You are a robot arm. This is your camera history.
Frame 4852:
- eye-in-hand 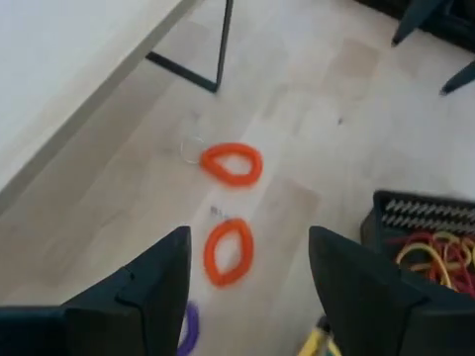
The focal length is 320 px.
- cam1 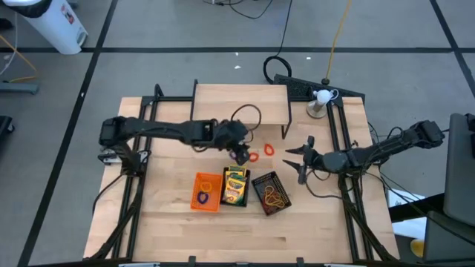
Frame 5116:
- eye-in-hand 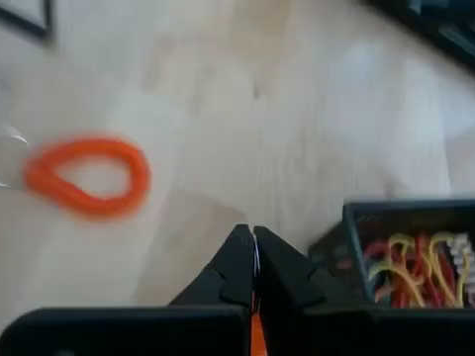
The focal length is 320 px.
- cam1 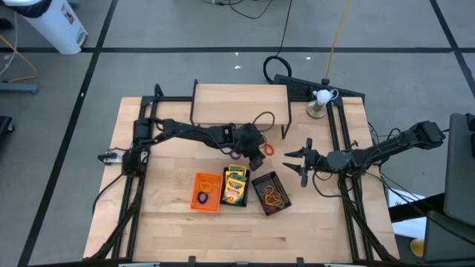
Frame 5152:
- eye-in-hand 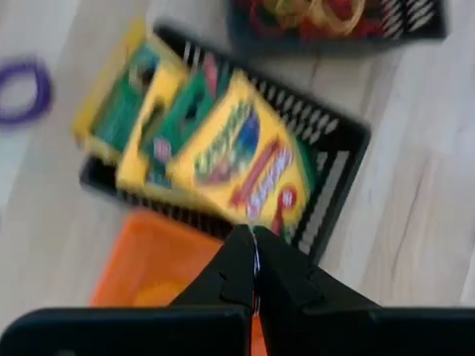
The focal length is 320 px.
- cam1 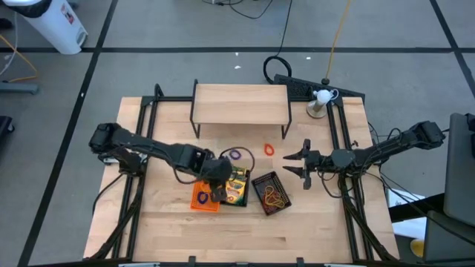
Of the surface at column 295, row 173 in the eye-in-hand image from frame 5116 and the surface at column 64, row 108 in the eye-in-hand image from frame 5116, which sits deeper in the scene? The surface at column 295, row 173 in the eye-in-hand image from frame 5116
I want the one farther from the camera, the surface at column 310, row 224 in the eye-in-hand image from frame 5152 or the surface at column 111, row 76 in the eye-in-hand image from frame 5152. The surface at column 310, row 224 in the eye-in-hand image from frame 5152
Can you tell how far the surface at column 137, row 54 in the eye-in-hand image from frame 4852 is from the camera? 166 mm
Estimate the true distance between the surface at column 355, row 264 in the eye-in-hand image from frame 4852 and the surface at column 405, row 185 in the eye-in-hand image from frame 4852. 284 mm
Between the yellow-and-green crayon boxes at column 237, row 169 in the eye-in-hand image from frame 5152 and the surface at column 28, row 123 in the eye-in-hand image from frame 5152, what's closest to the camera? The yellow-and-green crayon boxes at column 237, row 169 in the eye-in-hand image from frame 5152
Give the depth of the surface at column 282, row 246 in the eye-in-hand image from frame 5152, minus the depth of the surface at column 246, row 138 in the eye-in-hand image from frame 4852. -233 mm
